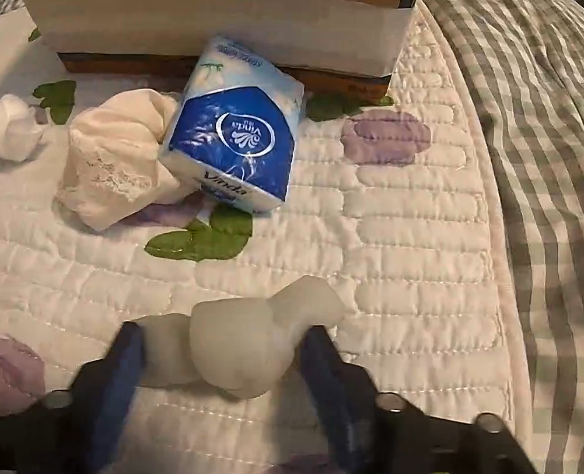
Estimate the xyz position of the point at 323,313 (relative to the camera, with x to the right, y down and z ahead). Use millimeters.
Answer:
(11, 25, 118)

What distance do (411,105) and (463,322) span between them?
11.8cm

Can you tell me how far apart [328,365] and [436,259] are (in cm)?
7.3

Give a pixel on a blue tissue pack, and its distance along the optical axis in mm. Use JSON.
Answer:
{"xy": [237, 144], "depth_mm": 135}

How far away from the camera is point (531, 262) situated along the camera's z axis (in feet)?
0.44

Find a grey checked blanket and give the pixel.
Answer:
(575, 139)

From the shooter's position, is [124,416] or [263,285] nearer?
[124,416]

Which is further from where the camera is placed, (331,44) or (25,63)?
(25,63)

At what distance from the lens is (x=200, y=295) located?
128 millimetres

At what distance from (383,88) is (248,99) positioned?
0.07 m

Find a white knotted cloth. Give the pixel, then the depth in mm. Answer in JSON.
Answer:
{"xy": [3, 127], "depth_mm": 139}

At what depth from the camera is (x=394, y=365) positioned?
0.12 metres

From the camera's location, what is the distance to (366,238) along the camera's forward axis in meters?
0.14

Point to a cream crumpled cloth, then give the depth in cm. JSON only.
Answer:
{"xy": [114, 168], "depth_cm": 11.9}

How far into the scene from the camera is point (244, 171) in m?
0.14

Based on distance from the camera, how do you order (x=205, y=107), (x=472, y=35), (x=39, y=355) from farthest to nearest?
(x=472, y=35)
(x=205, y=107)
(x=39, y=355)

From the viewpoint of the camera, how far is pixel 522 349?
114mm

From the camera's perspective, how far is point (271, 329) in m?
0.10

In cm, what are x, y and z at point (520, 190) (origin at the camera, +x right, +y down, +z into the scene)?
(11.7, -2.2, 15.4)

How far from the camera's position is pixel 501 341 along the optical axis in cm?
11.7

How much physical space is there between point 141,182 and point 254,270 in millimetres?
54
